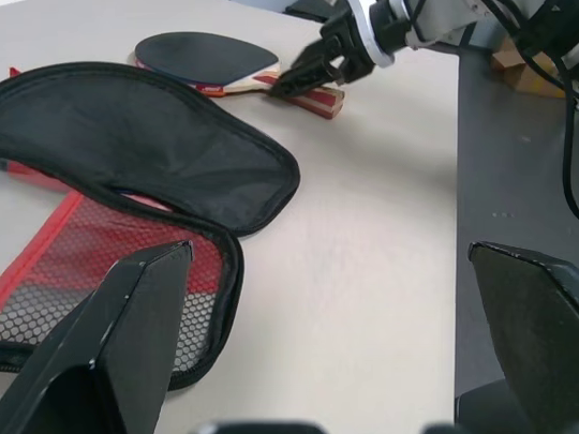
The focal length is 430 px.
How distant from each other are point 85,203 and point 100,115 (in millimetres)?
118

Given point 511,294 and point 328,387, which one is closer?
point 511,294

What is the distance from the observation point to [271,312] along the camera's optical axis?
242 millimetres

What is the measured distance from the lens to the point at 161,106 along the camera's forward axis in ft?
1.255

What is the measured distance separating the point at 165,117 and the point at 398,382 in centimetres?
28.3

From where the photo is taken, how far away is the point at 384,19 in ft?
1.168

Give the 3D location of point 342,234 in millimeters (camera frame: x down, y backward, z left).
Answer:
(12, -301, -37)

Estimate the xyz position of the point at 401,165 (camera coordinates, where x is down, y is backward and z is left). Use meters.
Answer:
(-0.046, -0.377, -0.099)

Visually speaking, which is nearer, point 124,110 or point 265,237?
point 265,237

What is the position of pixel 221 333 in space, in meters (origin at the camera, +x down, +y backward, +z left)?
(0.061, -0.223, 0.036)

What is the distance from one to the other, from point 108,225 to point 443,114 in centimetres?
36.4

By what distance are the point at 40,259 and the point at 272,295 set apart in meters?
0.131

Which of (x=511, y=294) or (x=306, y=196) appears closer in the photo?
(x=511, y=294)

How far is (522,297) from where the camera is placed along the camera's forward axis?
80mm

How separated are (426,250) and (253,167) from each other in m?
0.145

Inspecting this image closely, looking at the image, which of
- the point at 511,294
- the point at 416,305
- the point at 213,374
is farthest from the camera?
the point at 416,305

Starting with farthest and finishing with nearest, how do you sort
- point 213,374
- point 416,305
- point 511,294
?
1. point 416,305
2. point 213,374
3. point 511,294

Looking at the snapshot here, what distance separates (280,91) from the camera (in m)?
0.438

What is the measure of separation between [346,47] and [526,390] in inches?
14.00

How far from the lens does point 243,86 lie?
44.4cm

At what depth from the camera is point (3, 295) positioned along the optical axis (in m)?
0.216

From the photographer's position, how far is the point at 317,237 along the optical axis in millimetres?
294

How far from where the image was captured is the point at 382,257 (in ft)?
0.945
